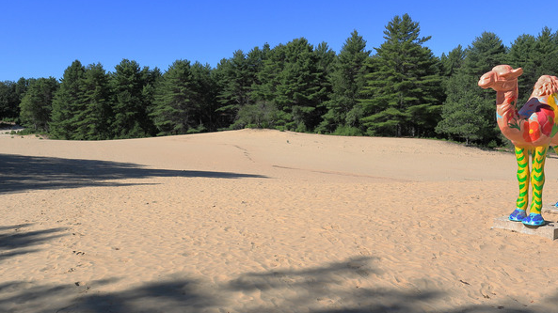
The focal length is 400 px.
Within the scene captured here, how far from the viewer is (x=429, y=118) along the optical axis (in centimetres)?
4559

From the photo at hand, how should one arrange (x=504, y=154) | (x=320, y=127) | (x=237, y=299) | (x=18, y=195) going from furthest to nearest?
(x=320, y=127) > (x=504, y=154) > (x=18, y=195) > (x=237, y=299)

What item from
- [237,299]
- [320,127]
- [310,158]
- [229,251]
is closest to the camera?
[237,299]

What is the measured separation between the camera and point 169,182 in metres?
14.7

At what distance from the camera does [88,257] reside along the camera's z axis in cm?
602

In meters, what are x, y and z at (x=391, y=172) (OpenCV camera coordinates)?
(6.08, 0.87, 21.59)

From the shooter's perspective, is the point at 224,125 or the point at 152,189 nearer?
the point at 152,189

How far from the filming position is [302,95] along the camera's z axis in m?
50.6

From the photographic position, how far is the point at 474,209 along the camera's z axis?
31.3 ft

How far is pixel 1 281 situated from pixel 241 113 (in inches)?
1679

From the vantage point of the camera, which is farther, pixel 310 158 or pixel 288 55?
pixel 288 55

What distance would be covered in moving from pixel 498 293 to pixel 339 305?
2129mm

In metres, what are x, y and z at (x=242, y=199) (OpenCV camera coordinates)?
(-1.04, 1.22, 11.11)

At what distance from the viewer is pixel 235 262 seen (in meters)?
5.89

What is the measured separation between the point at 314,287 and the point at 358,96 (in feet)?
152

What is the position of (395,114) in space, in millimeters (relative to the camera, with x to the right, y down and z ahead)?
(12470, -4529, 42965)

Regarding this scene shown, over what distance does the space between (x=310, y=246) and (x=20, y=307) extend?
167 inches

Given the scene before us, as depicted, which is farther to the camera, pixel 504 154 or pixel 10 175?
pixel 504 154

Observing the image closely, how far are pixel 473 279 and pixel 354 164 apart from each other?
19452 millimetres

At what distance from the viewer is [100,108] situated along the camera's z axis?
5841cm

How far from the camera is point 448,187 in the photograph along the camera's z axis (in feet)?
42.3

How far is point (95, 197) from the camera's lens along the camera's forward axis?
11.5 metres

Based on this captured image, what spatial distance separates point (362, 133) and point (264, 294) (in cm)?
4263
